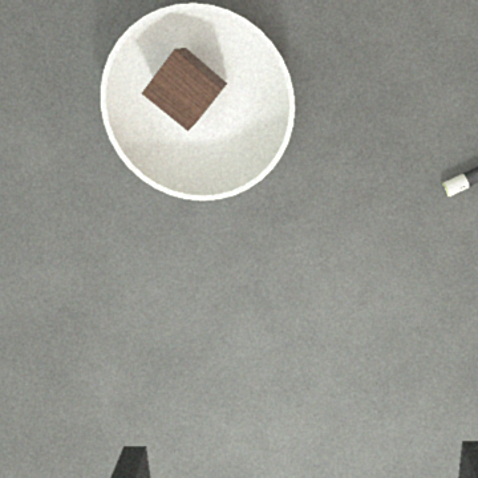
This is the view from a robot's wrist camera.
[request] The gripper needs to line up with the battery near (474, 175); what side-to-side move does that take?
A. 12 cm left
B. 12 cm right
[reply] B. 12 cm right
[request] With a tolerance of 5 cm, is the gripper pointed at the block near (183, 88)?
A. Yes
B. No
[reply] B. No
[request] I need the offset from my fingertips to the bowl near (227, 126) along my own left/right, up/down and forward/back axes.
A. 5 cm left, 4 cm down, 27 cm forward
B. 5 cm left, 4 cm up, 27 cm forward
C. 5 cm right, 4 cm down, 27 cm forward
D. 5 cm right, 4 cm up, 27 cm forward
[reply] B. 5 cm left, 4 cm up, 27 cm forward
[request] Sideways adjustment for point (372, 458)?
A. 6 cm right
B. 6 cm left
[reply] A. 6 cm right
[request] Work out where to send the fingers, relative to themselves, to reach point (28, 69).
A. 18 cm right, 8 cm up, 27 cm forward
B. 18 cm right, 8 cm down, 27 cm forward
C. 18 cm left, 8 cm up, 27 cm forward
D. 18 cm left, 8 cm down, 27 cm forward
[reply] C. 18 cm left, 8 cm up, 27 cm forward
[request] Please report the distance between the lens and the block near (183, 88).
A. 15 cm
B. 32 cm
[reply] B. 32 cm
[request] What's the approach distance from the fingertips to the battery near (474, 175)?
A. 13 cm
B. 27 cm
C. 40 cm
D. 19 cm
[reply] B. 27 cm
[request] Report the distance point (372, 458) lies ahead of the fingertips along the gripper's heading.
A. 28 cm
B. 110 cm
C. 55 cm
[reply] A. 28 cm
